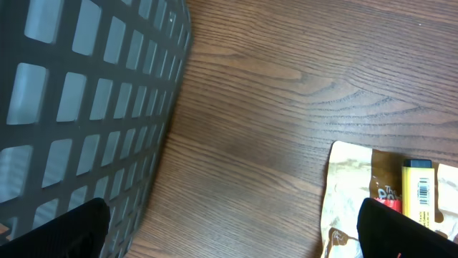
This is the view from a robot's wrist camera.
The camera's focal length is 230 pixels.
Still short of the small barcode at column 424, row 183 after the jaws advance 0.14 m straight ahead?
No

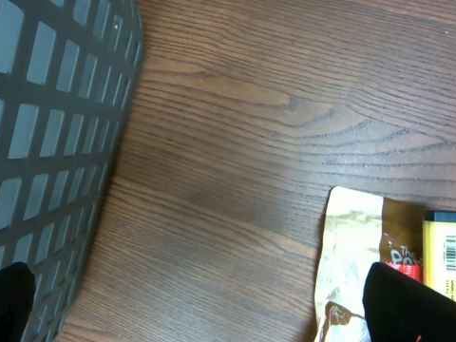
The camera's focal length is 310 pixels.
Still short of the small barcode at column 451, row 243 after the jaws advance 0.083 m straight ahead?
Yes

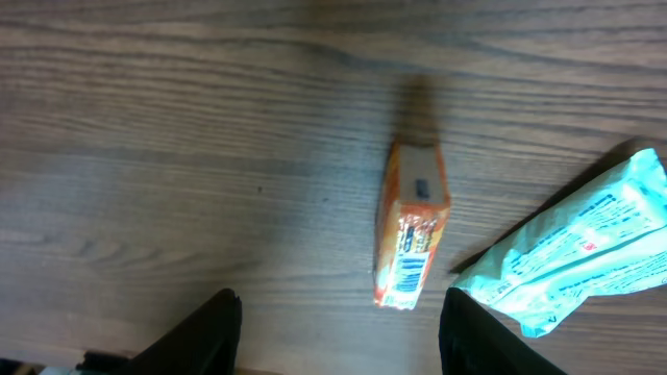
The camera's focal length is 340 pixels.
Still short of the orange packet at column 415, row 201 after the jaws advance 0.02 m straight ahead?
Yes

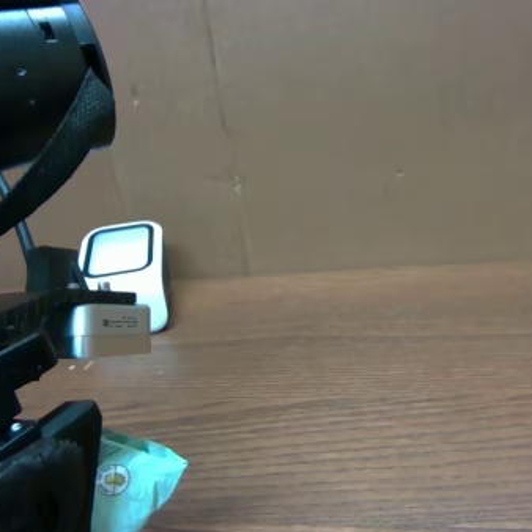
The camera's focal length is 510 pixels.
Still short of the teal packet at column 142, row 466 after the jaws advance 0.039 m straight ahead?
Yes

